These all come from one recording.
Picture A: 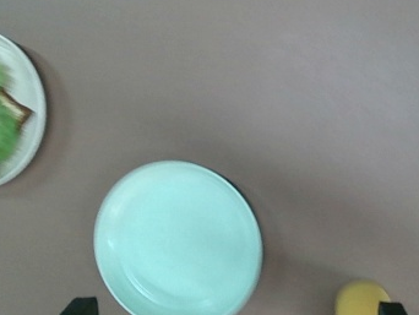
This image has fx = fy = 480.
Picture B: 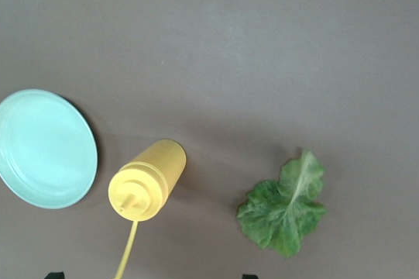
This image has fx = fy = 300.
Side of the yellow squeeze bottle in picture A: right.
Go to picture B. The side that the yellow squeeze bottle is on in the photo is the left.
